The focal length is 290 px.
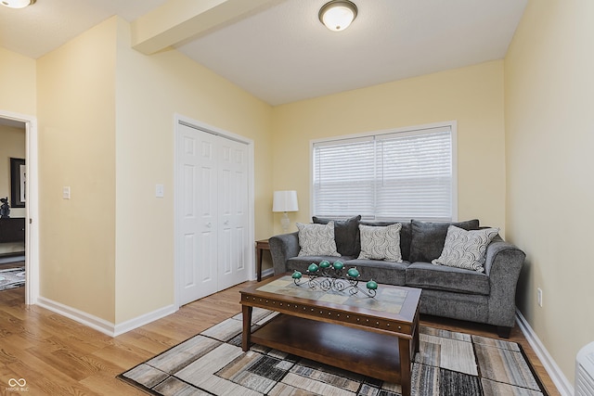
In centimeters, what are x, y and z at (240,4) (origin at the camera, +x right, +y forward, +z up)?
(-38, 199, 132)

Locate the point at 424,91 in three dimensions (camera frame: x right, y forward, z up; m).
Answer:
(1.56, 3.57, 1.31)

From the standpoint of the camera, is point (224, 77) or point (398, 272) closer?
point (398, 272)

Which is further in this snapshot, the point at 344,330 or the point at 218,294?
the point at 218,294

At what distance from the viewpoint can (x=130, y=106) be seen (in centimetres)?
257

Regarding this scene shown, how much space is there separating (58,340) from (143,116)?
1.98 meters

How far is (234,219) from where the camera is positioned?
3879 mm

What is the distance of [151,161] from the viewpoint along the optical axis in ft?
9.04

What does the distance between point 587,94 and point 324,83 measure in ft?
9.07

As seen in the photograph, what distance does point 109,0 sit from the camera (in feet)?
7.46

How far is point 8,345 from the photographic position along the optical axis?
2211 mm

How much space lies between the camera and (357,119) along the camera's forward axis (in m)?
3.98

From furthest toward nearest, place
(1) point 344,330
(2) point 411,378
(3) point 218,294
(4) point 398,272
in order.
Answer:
(3) point 218,294 > (4) point 398,272 > (1) point 344,330 > (2) point 411,378

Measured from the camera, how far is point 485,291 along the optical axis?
7.82ft

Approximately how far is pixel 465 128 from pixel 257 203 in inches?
112

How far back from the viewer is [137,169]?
262cm

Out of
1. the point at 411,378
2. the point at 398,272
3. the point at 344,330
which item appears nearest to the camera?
the point at 411,378

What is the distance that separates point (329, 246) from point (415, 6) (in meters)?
2.47

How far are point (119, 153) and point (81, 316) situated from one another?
1569 mm

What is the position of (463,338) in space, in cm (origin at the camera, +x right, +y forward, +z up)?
(131, 229, -111)

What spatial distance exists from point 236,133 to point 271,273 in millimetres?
2108

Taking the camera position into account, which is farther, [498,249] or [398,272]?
[398,272]

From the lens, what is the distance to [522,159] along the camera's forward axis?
98.7 inches
